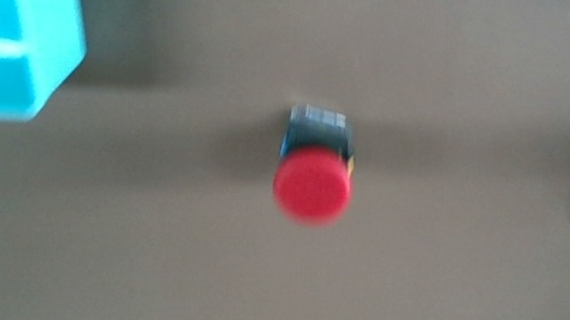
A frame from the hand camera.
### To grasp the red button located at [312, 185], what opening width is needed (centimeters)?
3.7 centimeters.

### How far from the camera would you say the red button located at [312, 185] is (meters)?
0.268 meters.

